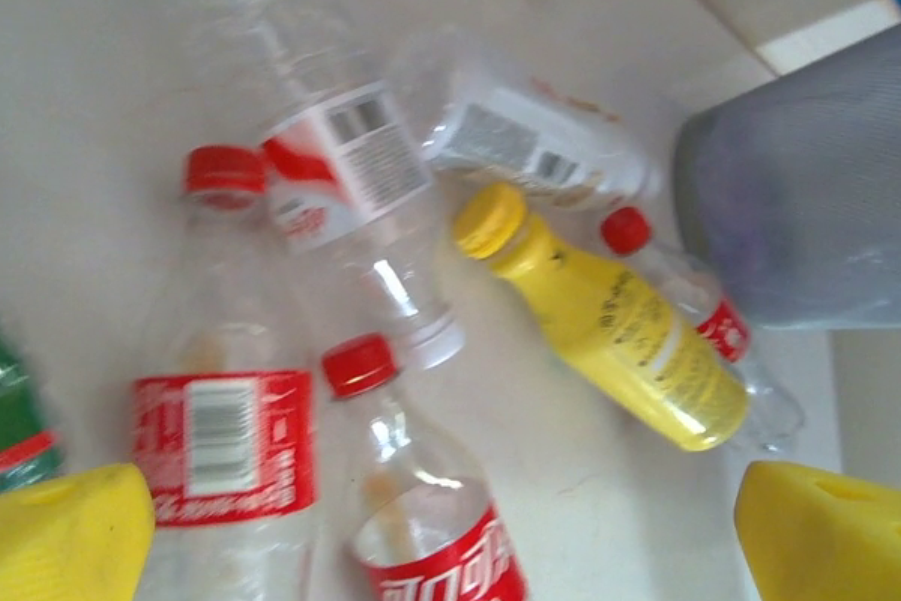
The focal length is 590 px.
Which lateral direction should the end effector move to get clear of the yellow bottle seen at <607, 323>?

Left

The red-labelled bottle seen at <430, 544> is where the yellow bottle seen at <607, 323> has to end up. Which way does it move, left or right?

Left

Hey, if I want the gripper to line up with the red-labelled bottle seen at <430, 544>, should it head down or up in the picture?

Down

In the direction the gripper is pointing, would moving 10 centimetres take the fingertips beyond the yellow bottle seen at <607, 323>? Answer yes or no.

No

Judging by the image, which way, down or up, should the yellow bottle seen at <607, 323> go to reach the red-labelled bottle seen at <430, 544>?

Down

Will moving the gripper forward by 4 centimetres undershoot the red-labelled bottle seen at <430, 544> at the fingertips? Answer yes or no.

Yes

